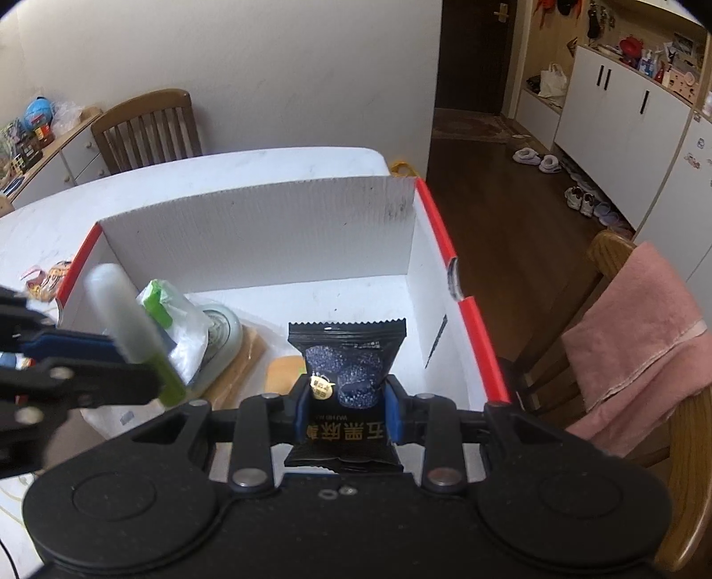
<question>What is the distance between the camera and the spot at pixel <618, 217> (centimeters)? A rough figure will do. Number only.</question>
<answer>143</answer>
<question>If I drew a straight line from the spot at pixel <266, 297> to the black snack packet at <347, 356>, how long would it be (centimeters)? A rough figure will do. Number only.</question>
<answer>18</answer>
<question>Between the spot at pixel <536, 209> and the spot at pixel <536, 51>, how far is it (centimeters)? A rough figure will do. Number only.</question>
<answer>155</answer>
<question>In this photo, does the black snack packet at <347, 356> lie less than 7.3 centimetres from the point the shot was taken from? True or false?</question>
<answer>false</answer>
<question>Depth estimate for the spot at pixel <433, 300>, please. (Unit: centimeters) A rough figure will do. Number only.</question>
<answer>22</answer>
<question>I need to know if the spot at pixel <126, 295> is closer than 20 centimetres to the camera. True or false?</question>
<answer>true</answer>
